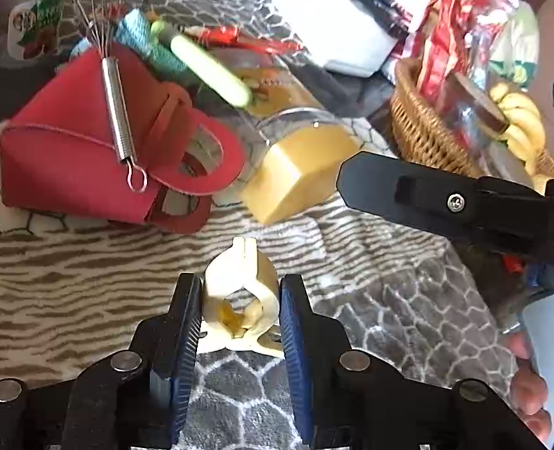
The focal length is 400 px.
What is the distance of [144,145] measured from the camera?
0.643 feet

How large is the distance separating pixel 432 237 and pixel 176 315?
0.331 m

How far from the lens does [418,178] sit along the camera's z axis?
0.123m

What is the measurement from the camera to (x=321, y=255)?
0.290 meters

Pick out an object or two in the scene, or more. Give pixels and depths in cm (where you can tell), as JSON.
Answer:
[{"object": "clear jar", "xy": [17, 3]}, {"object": "cream yellow clothes peg", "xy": [239, 295], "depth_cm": 12.9}, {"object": "metal whisk", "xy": [117, 112], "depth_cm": 18.1}, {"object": "red leather pouch", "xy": [88, 157], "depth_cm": 17.5}]

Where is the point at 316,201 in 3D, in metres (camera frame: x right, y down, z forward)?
(0.031, -0.018, 0.311)

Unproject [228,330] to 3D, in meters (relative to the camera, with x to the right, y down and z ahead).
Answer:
(-0.016, 0.035, 0.127)

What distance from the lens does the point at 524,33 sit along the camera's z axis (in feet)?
3.883

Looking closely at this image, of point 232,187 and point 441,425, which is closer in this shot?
point 441,425

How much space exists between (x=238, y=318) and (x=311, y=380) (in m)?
0.057

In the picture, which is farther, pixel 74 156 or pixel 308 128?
pixel 308 128

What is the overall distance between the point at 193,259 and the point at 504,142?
47.2cm

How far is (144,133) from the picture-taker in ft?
0.655

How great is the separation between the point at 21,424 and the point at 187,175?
0.171 metres

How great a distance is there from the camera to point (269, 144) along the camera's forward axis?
0.803 ft

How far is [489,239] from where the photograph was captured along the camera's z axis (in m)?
0.111

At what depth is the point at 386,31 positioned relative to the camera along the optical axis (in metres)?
0.415

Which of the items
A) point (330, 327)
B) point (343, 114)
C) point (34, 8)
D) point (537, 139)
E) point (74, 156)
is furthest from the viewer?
point (537, 139)
